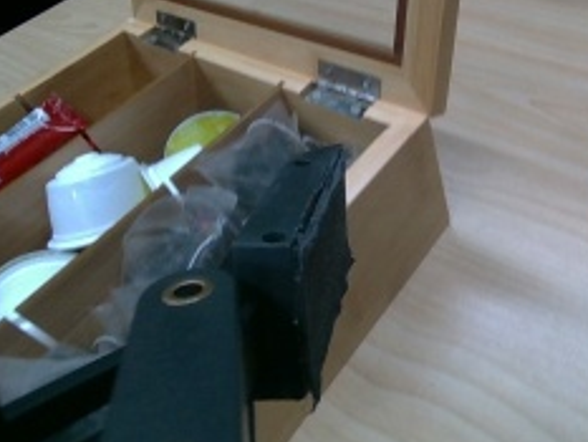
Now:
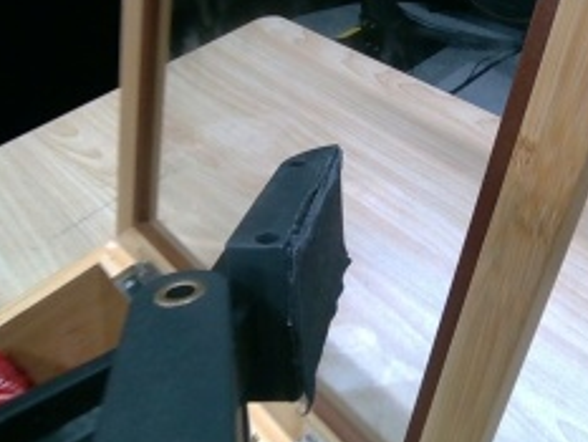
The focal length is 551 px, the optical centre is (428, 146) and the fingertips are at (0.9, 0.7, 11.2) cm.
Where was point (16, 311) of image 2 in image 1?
[64, 66]
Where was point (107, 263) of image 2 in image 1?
[131, 29]
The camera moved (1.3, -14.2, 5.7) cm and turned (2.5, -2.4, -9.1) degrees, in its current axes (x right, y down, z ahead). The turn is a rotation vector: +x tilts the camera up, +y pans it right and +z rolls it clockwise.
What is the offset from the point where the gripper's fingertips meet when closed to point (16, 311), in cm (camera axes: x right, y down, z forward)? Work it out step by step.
Match in image 1: (64, 66)
Lens distortion: small
Without the rotation = (64, 66) rotated by (-2.5, 2.4, 9.1) degrees = (113, 39)
Shift in y = 39 - 311 = -272 px
Pixels from centre = 39 - 146 = -107 px
Depth = (focal length * move down - pixels from centre * move ahead) / shift = (551 * (-14.2) - (-107) * 5.7) / (-272) = (-7824.2 - (-609.9)) / (-272) = -7214.3 / (-272) = 26.5 cm
Right of the camera ~ -20.0 cm
Down from the camera ~ 8.1 cm
Offset = (right, down, depth) - fingertips = (-20.0, 8.1, 26.5) - (0.9, 0.7, 11.2) = (-20.9, 7.4, 15.3) cm
Between the fingers? no
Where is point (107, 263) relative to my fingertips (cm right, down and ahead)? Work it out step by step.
Match in image 1: (131, 29)
Lens distortion: small
Without the rotation = (131, 29) rotated by (-2.5, 2.4, 9.1) degrees = (182, 14)
Shift in y = 14 - 263 = -249 px
Pixels from centre = 14 - 146 = -132 px
Depth = (focal length * move down - pixels from centre * move ahead) / shift = (551 * (-14.2) - (-132) * 5.7) / (-249) = (-7824.2 - (-752.4)) / (-249) = -7071.8 / (-249) = 28.4 cm
Right of the camera ~ -16.7 cm
Down from the camera ~ 6.1 cm
Offset = (right, down, depth) - fingertips = (-16.7, 6.1, 28.4) - (0.9, 0.7, 11.2) = (-17.6, 5.4, 17.2) cm
Between the fingers? no
